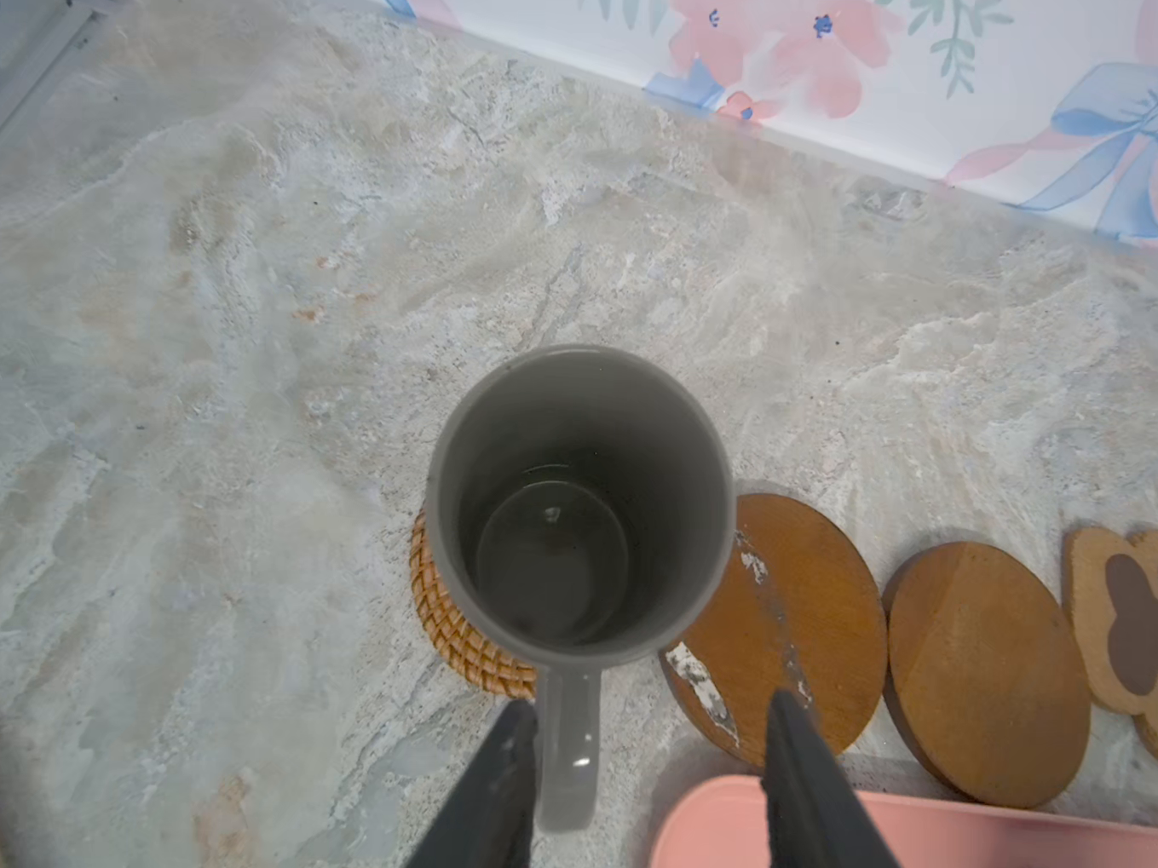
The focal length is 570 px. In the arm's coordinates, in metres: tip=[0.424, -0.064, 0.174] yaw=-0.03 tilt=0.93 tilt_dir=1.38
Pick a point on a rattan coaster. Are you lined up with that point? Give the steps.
Rattan coaster: at (498, 678)
Spot straight below the gripper: (592, 720)
Error right in the picture: about -0.023 m
Error up in the picture: about 0.011 m
Picture right, in the arm's axes = (cos(yaw), sin(yaw)) = (cos(-0.03), sin(-0.03)) = (1.000, -0.030)
Picture up, in the arm's axes = (-sin(yaw), cos(yaw)) = (0.030, 1.000)
Move = error right * picture right + error up * picture up = -0.023 * (1.000, -0.030) + 0.011 * (0.030, 1.000) = (-0.023, 0.012) m
Target = tip + move = (0.424, -0.064) + (-0.023, 0.012) = (0.401, -0.052) m
Length of the move = sqrt((-0.023)^2 + 0.012^2) = 0.026 m
Lined up (within 0.02 m)? 0.026 >= 0.02, so no
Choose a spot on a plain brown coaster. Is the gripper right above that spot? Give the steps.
Plain brown coaster: at (992, 699)
Spot straight below the gripper: (592, 720)
Error right in the picture: about 0.200 m
Error up in the picture: about 0.001 m
Picture right, in the arm's axes = (cos(yaw), sin(yaw)) = (cos(-0.03), sin(-0.03)) = (1.000, -0.030)
Picture up, in the arm's axes = (-sin(yaw), cos(yaw)) = (0.030, 1.000)
Move = error right * picture right + error up * picture up = 0.200 * (1.000, -0.030) + 0.001 * (0.030, 1.000) = (0.200, -0.005) m
Target = tip + move = (0.424, -0.064) + (0.200, -0.005) = (0.624, -0.069) m
Length of the move = sqrt(0.200^2 + (-0.005)^2) = 0.200 m
Lined up (within 0.02 m)? 0.200 >= 0.02, so no
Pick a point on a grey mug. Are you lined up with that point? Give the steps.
Grey mug: at (555, 515)
Spot straight below the gripper: (592, 720)
Error right in the picture: about -0.004 m
Error up in the picture: about 0.074 m
Picture right, in the arm's axes = (cos(yaw), sin(yaw)) = (cos(-0.03), sin(-0.03)) = (1.000, -0.030)
Picture up, in the arm's axes = (-sin(yaw), cos(yaw)) = (0.030, 1.000)
Move = error right * picture right + error up * picture up = -0.004 * (1.000, -0.030) + 0.074 * (0.030, 1.000) = (-0.002, 0.074) m
Target = tip + move = (0.424, -0.064) + (-0.002, 0.074) = (0.422, 0.010) m
Length of the move = sqrt((-0.002)^2 + 0.074^2) = 0.074 m
Lined up (within 0.02 m)? 0.074 >= 0.02, so no
